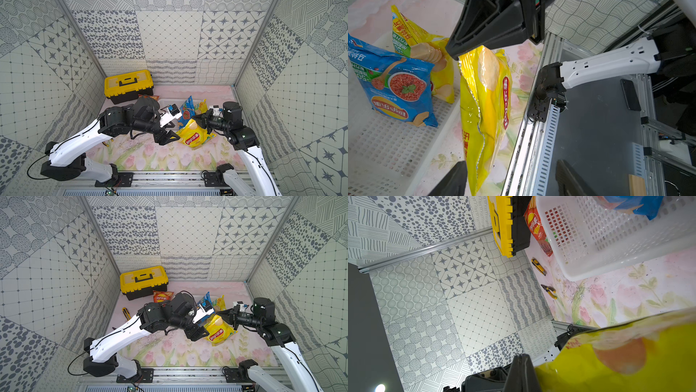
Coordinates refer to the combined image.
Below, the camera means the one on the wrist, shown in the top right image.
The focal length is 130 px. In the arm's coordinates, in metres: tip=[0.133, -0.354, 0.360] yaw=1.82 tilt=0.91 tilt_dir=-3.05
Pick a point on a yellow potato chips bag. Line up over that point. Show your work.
Yellow potato chips bag: pixel (486, 104)
Spot straight below the gripper: (489, 159)
Error right in the picture: about -0.021 m
Error up in the picture: about 0.053 m
Picture right, in the arm's axes = (cos(yaw), sin(yaw)) = (cos(1.82), sin(1.82)) = (-0.247, 0.969)
Picture up, in the arm's axes = (-sin(yaw), cos(yaw)) = (-0.969, -0.247)
Move = error right * picture right + error up * picture up = -0.021 * (-0.247, 0.969) + 0.053 * (-0.969, -0.247) = (-0.046, -0.033) m
Goal = tip + move = (0.133, -0.354) + (-0.046, -0.033) = (0.087, -0.387) m
Length of the move = sqrt((-0.046)^2 + (-0.033)^2) = 0.057 m
Lined up already (within 0.02 m)? 0.057 >= 0.02, so no
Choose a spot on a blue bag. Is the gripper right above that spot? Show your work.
Blue bag: pixel (392, 83)
Spot straight below the gripper: (489, 159)
Error right in the picture: about -0.201 m
Error up in the picture: about 0.130 m
Picture right, in the arm's axes = (cos(yaw), sin(yaw)) = (cos(1.82), sin(1.82)) = (-0.247, 0.969)
Picture up, in the arm's axes = (-sin(yaw), cos(yaw)) = (-0.969, -0.247)
Move = error right * picture right + error up * picture up = -0.201 * (-0.247, 0.969) + 0.130 * (-0.969, -0.247) = (-0.076, -0.227) m
Goal = tip + move = (0.133, -0.354) + (-0.076, -0.227) = (0.057, -0.581) m
Length of the move = sqrt((-0.076)^2 + (-0.227)^2) = 0.239 m
Lined up (within 0.02 m)? 0.239 >= 0.02, so no
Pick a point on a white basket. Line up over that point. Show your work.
White basket: pixel (374, 152)
Spot straight below the gripper: (489, 159)
Error right in the picture: about -0.295 m
Error up in the picture: about 0.018 m
Picture right, in the arm's axes = (cos(yaw), sin(yaw)) = (cos(1.82), sin(1.82)) = (-0.247, 0.969)
Picture up, in the arm's axes = (-sin(yaw), cos(yaw)) = (-0.969, -0.247)
Move = error right * picture right + error up * picture up = -0.295 * (-0.247, 0.969) + 0.018 * (-0.969, -0.247) = (0.055, -0.290) m
Goal = tip + move = (0.133, -0.354) + (0.055, -0.290) = (0.188, -0.644) m
Length of the move = sqrt(0.055^2 + (-0.290)^2) = 0.295 m
Lined up already (within 0.02 m)? 0.295 >= 0.02, so no
